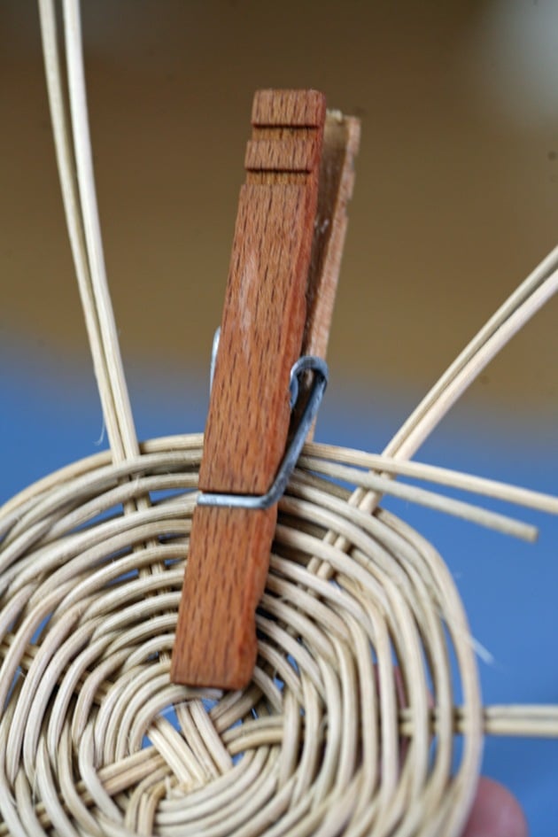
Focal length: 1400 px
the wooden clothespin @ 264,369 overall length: 72mm.
